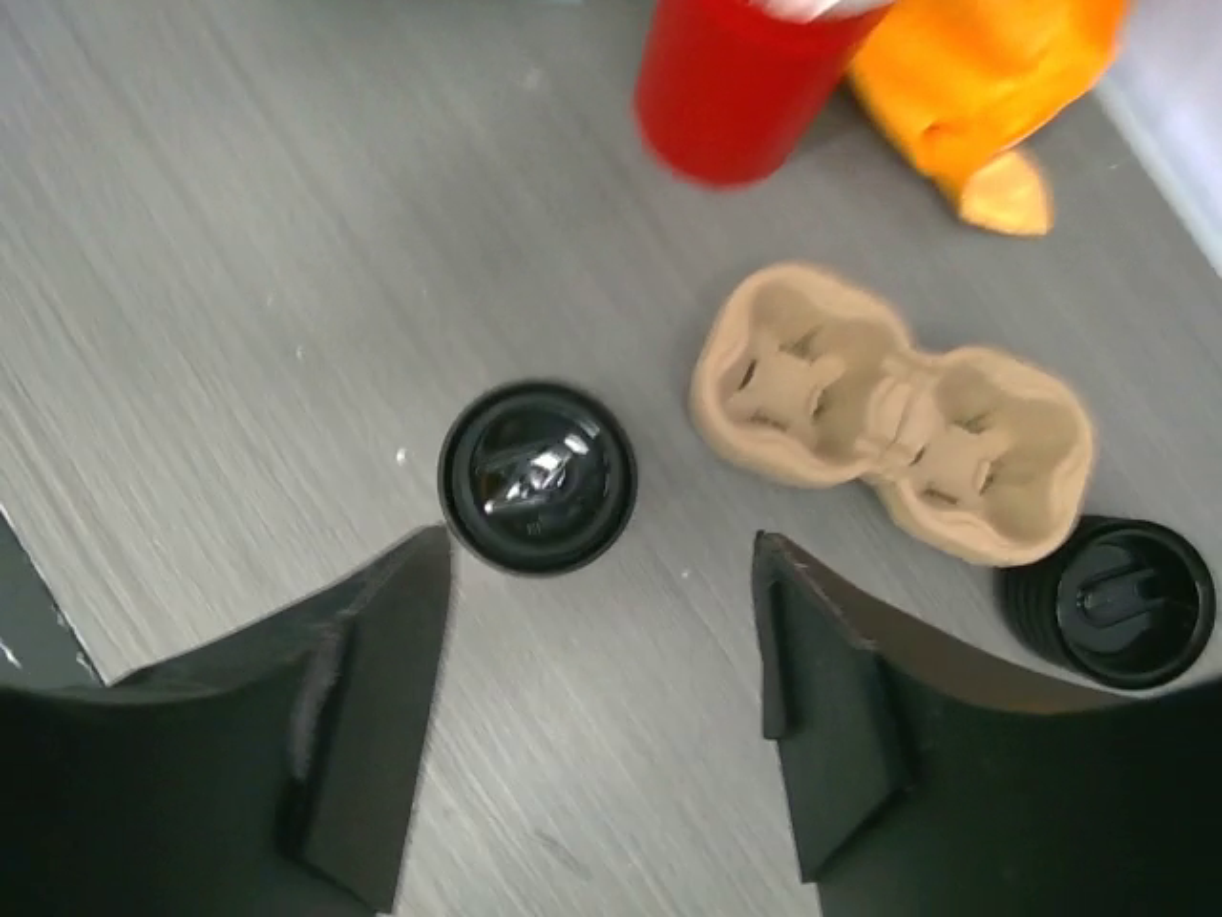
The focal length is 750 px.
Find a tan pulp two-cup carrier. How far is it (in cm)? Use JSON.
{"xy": [888, 430], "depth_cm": 38.1}
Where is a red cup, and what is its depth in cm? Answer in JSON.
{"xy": [736, 79], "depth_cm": 35.4}
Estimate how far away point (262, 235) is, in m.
0.423
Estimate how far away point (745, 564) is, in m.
0.432
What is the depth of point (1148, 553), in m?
0.392
